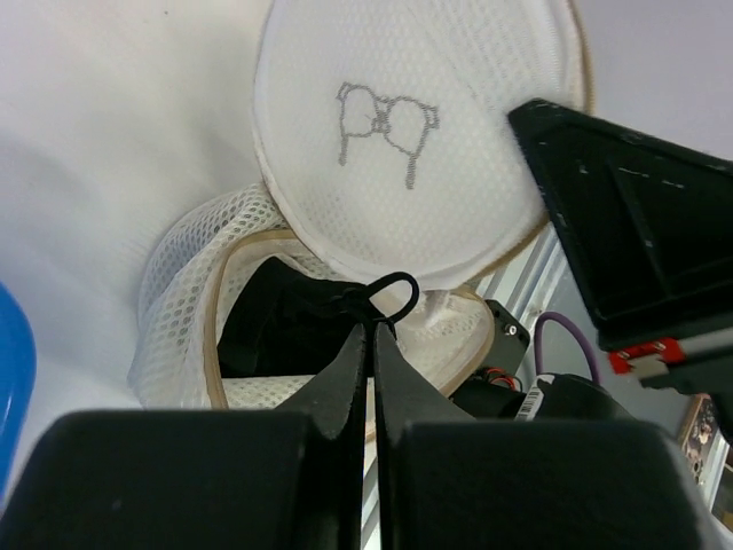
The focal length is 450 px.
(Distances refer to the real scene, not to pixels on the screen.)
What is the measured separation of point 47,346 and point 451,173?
8.91 inches

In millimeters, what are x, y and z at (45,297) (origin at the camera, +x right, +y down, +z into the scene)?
(-173, 11, 235)

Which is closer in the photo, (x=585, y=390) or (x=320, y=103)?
(x=320, y=103)

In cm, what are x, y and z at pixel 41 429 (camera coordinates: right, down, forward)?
(-17.6, 8.1, 23.6)

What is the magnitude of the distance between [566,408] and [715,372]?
0.156 metres

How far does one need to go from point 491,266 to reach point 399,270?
4.2cm

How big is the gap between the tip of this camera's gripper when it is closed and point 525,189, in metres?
0.076

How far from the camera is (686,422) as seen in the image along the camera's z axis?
1.991 feet

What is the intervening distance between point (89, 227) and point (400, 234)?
0.175 m

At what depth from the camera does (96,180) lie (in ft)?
0.808

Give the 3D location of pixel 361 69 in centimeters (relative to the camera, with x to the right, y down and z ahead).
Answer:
(-0.5, -8.4, 18.1)

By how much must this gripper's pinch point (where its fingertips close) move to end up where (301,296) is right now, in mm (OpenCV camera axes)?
(-35, -8, 85)

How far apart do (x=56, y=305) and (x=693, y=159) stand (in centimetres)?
29.0

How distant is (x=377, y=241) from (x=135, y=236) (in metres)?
0.149

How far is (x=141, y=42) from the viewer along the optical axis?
0.257 meters

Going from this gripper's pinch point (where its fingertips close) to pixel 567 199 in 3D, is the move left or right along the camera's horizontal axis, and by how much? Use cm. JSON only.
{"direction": "right", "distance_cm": 6.8}

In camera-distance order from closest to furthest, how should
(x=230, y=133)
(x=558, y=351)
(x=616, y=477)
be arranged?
(x=616, y=477)
(x=230, y=133)
(x=558, y=351)

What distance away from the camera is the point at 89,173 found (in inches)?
9.63

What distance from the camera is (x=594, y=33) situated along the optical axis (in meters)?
0.372

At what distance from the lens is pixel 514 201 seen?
0.540 feet

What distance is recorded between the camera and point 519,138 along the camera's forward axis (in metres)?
0.155

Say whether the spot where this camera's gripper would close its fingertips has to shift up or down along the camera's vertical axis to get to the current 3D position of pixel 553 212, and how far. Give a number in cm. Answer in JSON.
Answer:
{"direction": "up", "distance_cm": 4.1}

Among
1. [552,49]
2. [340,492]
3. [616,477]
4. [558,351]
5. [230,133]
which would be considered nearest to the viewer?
[616,477]

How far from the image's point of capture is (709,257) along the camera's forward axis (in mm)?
136

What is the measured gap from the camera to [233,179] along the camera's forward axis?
11.26 inches

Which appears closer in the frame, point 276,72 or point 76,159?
point 276,72

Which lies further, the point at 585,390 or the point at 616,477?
the point at 585,390
